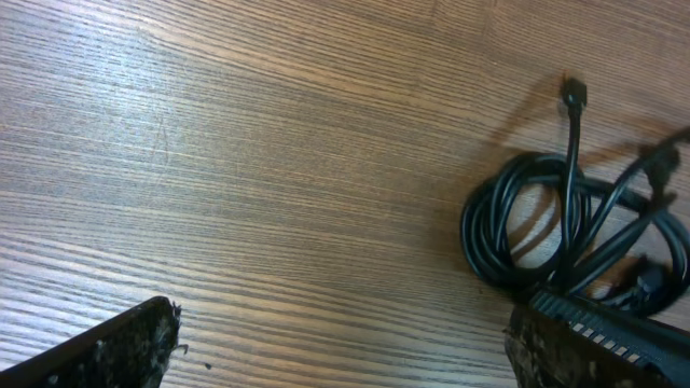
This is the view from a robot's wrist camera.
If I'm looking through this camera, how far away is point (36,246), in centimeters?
around 19.7 cm
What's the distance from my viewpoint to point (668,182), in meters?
around 0.262 m
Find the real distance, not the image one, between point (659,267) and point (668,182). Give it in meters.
around 0.065 m
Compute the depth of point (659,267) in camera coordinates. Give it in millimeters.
around 264 mm
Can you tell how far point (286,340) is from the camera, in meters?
around 0.228 m
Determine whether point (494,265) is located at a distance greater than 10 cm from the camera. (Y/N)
Y
